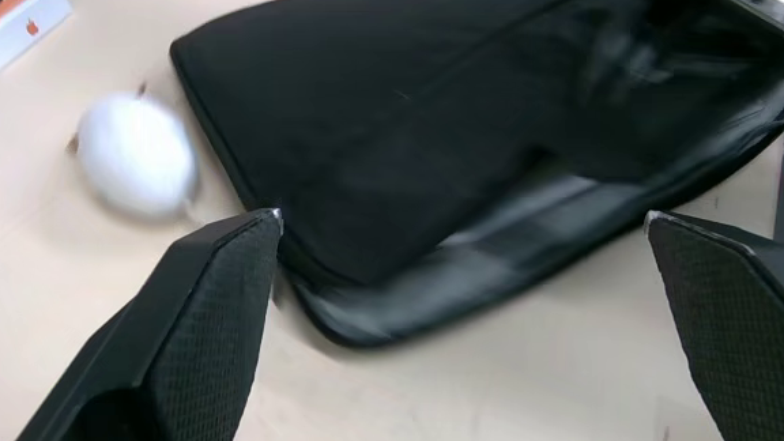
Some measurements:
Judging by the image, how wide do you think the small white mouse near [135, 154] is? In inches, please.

About 2.3 inches across.

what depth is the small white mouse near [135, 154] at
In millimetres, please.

The depth is 293 millimetres.

